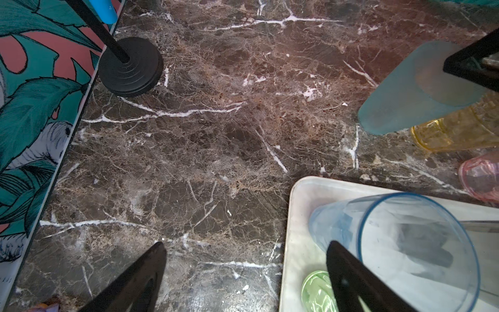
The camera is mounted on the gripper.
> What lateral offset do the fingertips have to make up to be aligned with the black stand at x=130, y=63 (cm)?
left 20.2 cm
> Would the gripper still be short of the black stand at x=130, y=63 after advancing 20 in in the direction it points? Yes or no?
no
